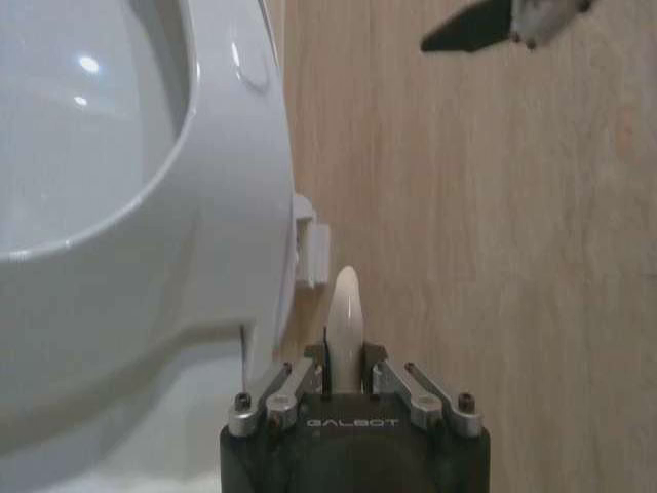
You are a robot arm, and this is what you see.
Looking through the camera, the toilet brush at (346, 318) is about 18.0 centimetres away.
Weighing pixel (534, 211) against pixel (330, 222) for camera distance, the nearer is pixel (534, 211).
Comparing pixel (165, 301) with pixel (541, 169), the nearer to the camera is pixel (165, 301).
